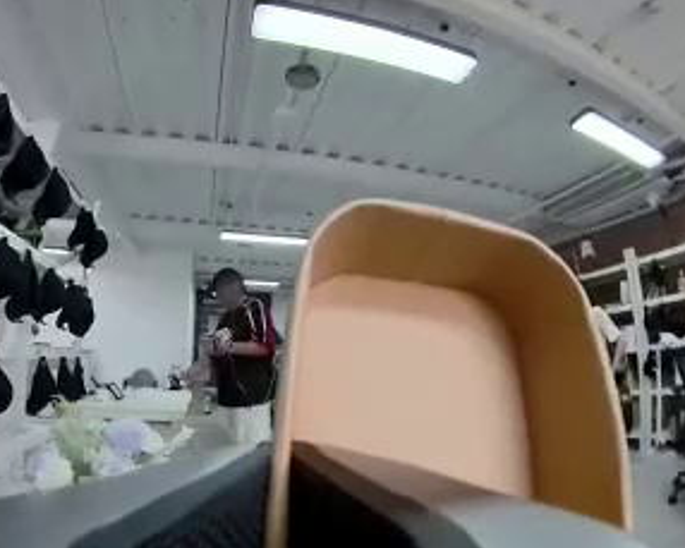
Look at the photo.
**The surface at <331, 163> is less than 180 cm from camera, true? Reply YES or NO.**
NO

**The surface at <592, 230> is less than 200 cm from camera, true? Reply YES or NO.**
NO

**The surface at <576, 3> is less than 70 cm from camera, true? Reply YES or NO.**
NO

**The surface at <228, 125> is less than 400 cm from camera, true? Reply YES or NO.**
YES

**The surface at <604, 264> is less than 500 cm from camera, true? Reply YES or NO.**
YES

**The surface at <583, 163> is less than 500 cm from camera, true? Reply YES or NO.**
YES

